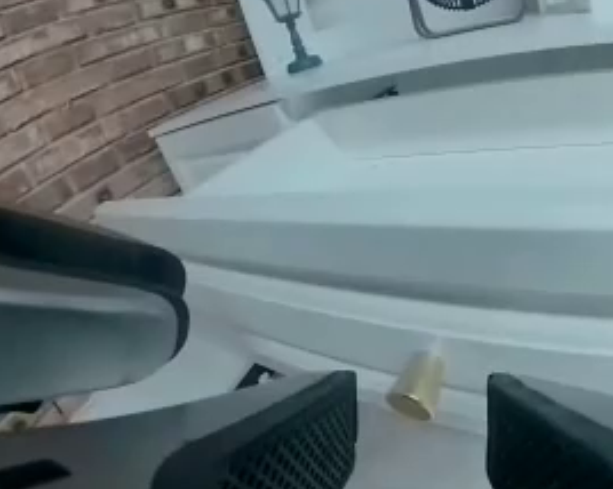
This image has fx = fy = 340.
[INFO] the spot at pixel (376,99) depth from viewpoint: 38 cm
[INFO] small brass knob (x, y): (415,387)
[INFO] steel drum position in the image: no steel drum in this image
